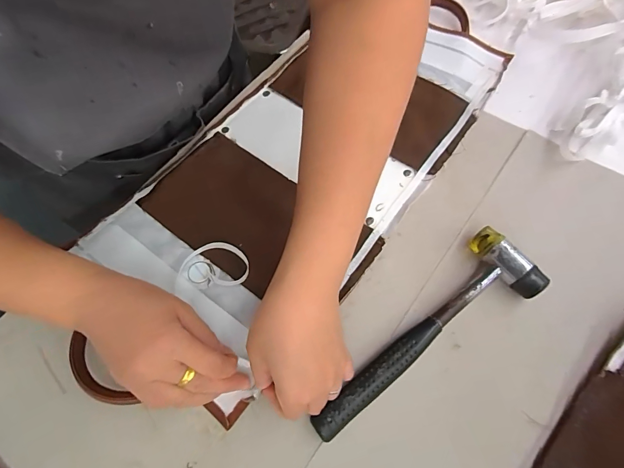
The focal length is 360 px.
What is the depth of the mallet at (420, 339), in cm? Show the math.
Edge pixels: (327, 441), (519, 250)
True span ~ 22.7 cm
Span in the image = sqrt((519 - 327)**2 + (441 - 250)**2) = 271 px
Depth = focal length * true span / span in the image = 360 * 22.7 / 271 = 30.2 cm
